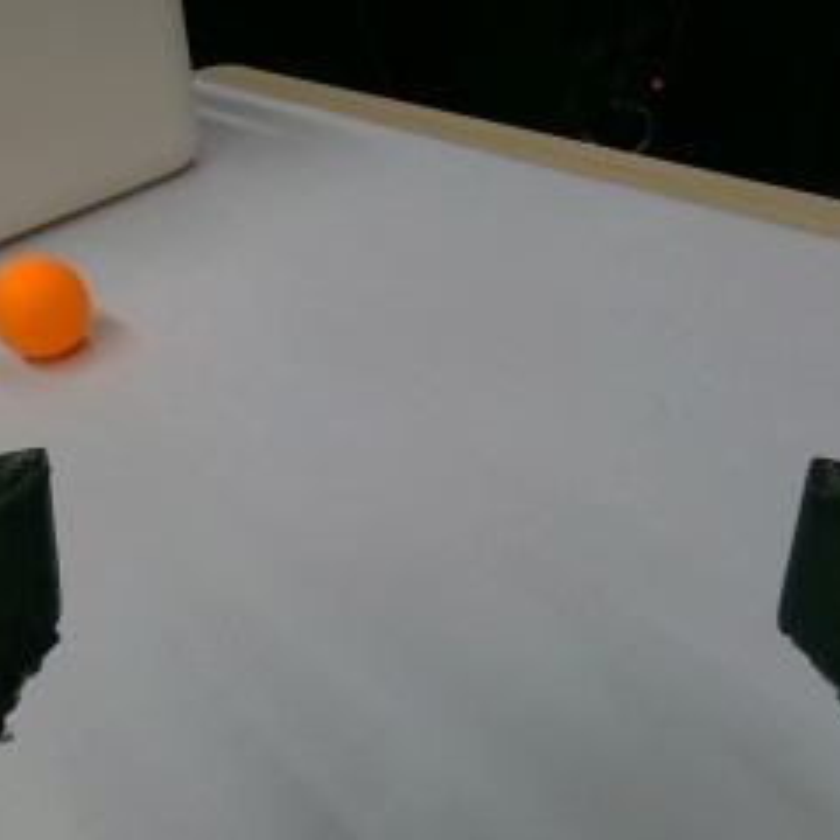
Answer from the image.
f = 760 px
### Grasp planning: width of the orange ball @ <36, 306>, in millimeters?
It measures about 42 mm.

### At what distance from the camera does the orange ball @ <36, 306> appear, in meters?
0.291 m or so.

